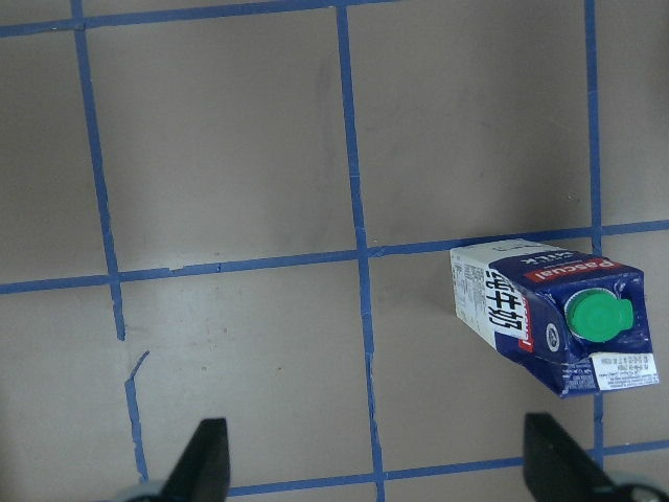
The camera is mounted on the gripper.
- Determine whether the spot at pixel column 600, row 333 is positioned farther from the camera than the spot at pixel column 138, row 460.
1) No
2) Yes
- 1)
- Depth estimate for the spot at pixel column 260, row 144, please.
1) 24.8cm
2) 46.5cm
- 2)
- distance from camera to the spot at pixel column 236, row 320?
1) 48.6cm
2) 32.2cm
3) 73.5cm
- 1)
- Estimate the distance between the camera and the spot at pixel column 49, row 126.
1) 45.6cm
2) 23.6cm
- 1)
